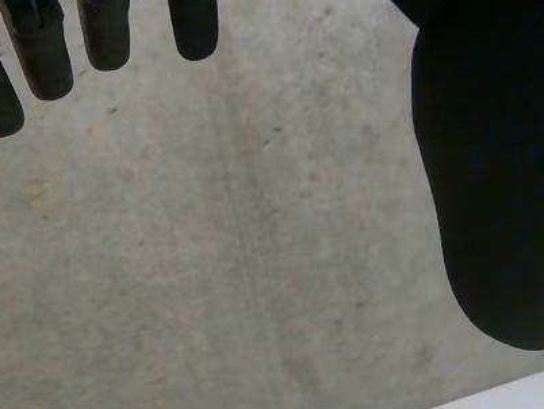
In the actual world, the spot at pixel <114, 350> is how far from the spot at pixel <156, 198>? 19.8 centimeters
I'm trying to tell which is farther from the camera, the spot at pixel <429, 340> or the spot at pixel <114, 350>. the spot at pixel <429, 340>
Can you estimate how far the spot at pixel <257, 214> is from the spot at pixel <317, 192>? 9.0 centimeters
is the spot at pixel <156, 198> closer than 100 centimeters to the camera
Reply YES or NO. YES
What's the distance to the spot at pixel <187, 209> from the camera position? 68.2 centimeters
